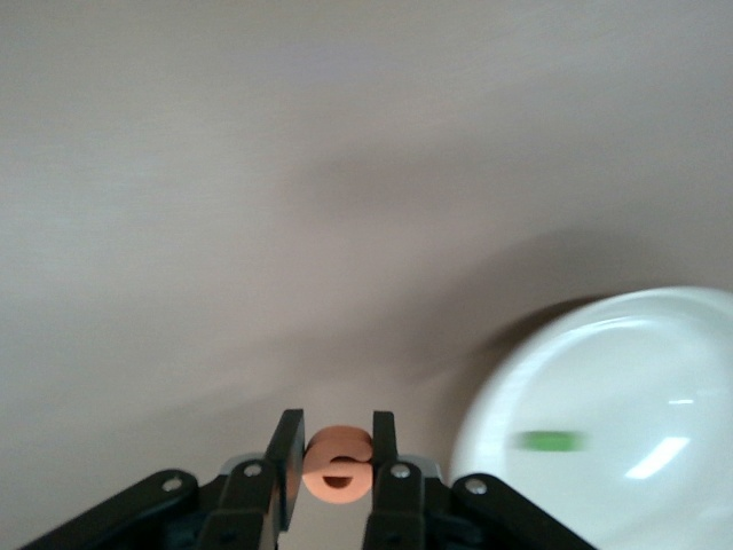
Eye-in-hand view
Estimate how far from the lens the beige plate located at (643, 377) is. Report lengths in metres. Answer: 0.247 m
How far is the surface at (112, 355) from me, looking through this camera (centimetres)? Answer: 22.2 cm
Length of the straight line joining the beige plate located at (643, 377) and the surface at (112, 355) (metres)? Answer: 0.285 m
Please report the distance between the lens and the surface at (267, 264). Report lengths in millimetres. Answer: 220 mm
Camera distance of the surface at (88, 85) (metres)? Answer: 0.197 m
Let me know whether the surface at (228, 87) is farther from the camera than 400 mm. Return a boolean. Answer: false
